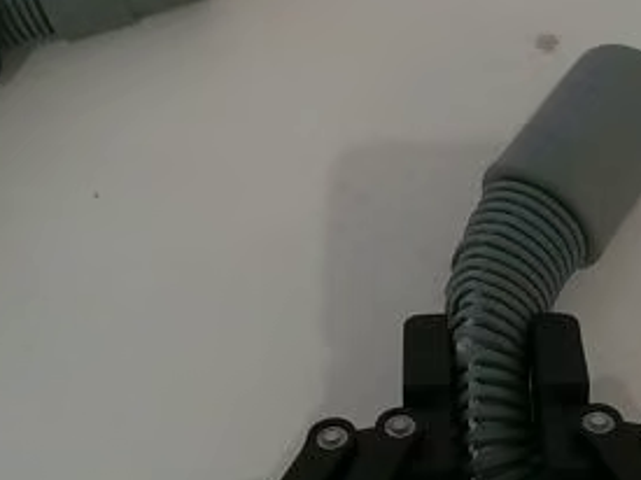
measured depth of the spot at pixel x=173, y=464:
16.4 cm
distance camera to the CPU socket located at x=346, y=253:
not visible
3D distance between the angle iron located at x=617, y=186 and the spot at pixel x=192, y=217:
not found
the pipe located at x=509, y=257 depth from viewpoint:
16.2 cm
